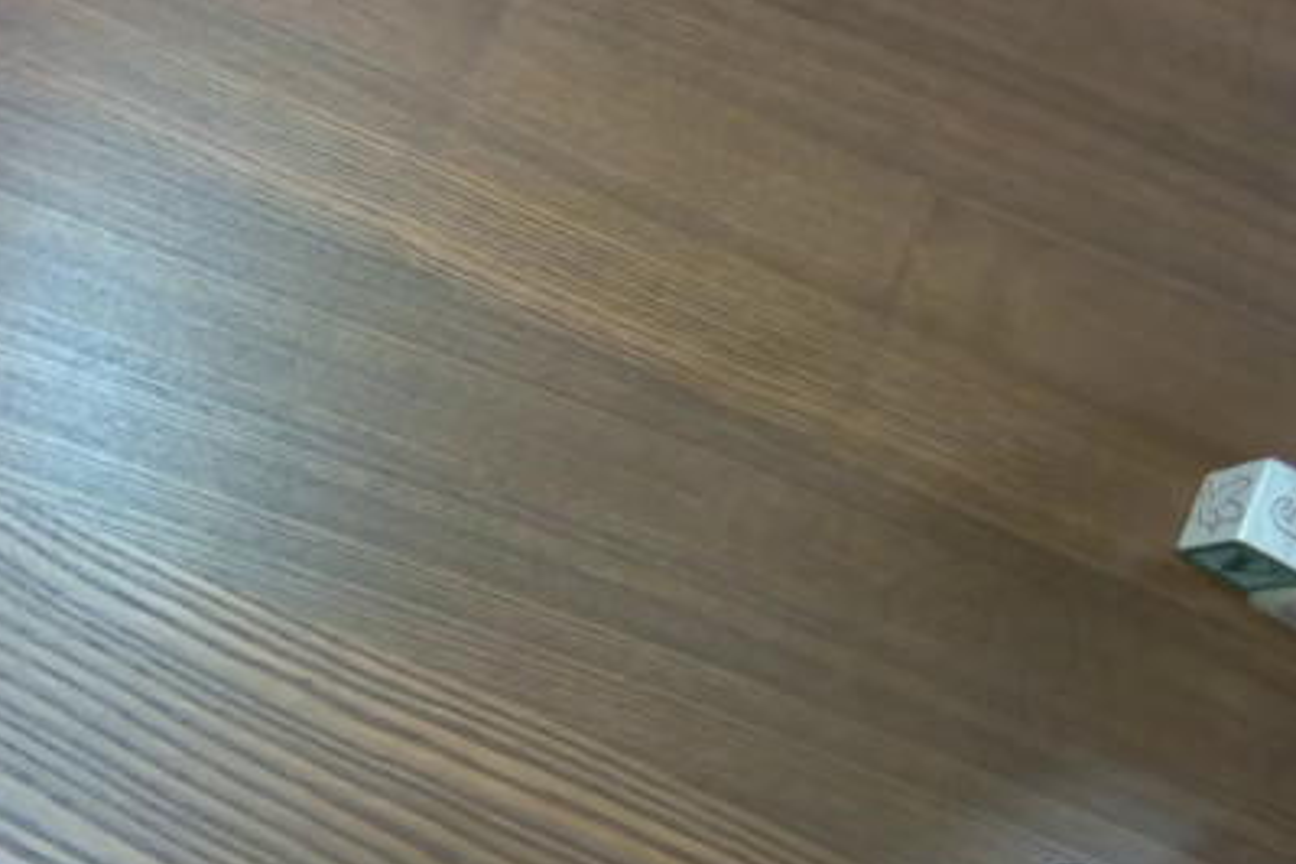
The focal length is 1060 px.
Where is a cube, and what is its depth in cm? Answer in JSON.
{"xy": [1268, 518], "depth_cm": 32.7}
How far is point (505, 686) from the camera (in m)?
0.33
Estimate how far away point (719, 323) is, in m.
0.35
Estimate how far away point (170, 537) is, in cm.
32.8
